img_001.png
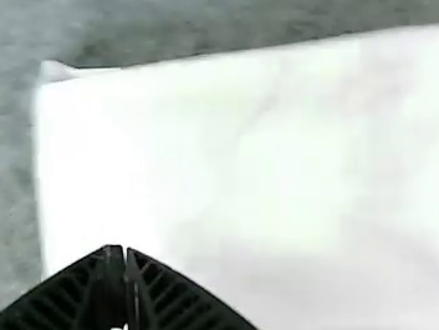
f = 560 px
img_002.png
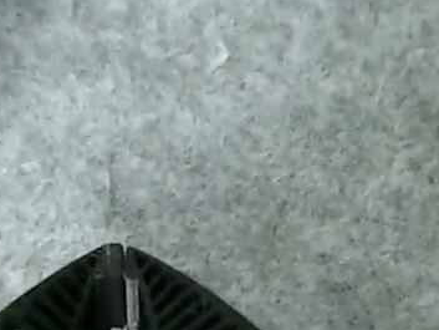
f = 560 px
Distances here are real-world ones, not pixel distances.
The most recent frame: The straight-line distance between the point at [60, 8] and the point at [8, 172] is 38 mm.
